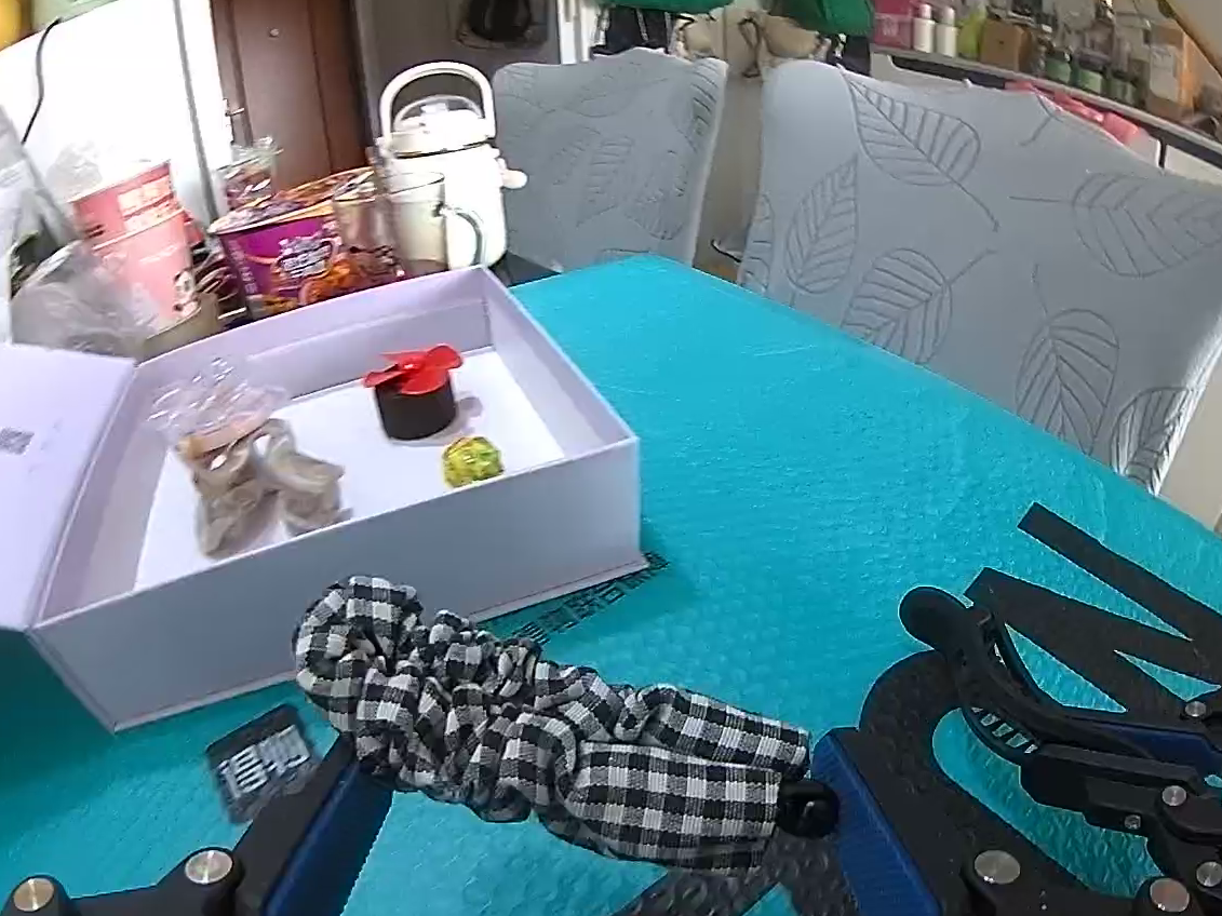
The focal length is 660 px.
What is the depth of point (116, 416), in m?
0.27
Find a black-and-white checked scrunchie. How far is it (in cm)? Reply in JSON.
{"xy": [667, 775], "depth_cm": 9.7}
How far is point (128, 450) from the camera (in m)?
0.28
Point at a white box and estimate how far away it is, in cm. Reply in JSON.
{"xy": [91, 560], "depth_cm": 21.4}
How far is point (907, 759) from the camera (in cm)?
18.4
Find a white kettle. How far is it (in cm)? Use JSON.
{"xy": [445, 136], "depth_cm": 45.1}
